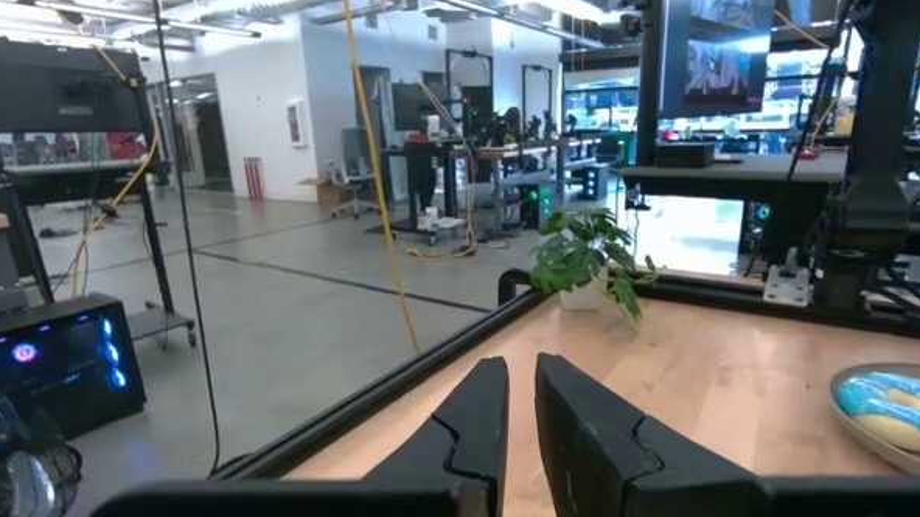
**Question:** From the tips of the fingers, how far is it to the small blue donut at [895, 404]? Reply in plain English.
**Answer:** The straight-line distance between the gripper tips and the small blue donut at [895, 404] is 434 mm.

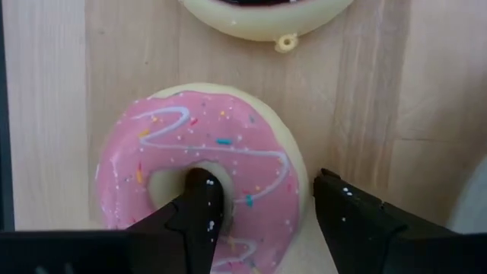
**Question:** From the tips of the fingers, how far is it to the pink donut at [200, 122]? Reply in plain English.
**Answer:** The straight-line distance between the gripper tips and the pink donut at [200, 122] is 44 mm.

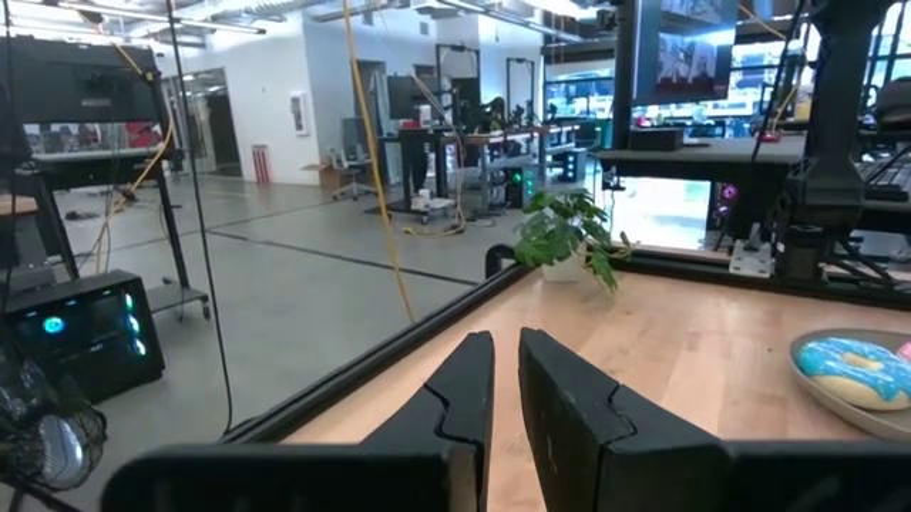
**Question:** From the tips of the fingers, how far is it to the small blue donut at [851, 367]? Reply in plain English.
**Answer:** The straight-line distance between the gripper tips and the small blue donut at [851, 367] is 432 mm.

